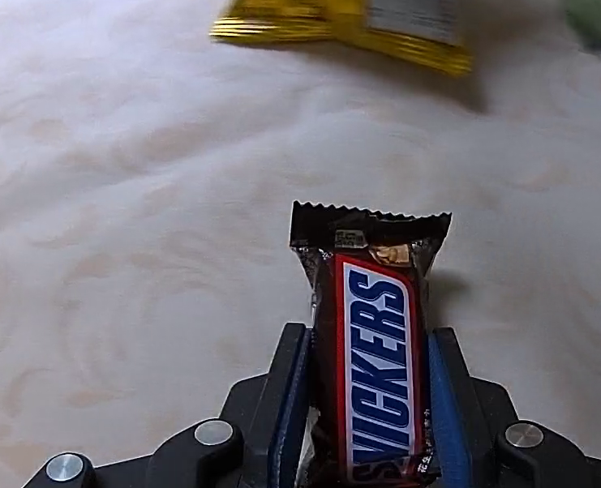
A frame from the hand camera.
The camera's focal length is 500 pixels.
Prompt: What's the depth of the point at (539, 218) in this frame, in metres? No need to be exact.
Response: About 0.13 m from the camera.

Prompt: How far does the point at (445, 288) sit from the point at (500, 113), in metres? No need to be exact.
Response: They're about 0.06 m apart.

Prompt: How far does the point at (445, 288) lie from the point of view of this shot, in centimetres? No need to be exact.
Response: Maybe 13 cm.

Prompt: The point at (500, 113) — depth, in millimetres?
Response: Looks like 147 mm.

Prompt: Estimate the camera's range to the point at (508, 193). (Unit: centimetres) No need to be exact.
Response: Estimated at 14 cm.

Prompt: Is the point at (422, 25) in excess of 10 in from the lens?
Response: no

